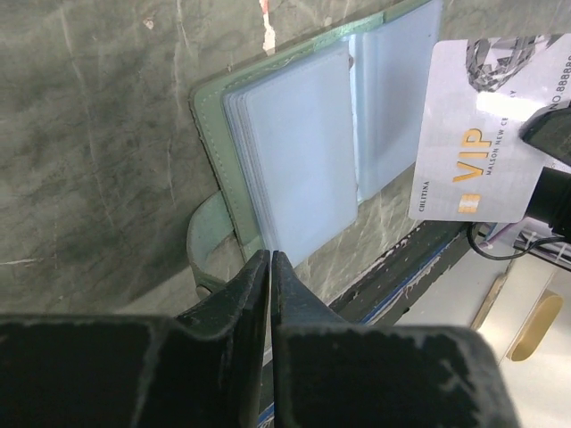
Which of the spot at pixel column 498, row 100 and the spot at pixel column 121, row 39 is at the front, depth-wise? spot at pixel column 121, row 39
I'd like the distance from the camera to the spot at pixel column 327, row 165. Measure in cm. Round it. 17
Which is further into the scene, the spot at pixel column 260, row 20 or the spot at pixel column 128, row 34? spot at pixel column 260, row 20
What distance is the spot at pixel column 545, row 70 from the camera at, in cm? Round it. 13
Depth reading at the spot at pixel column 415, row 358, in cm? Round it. 3
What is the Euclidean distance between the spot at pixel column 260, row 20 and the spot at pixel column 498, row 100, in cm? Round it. 10
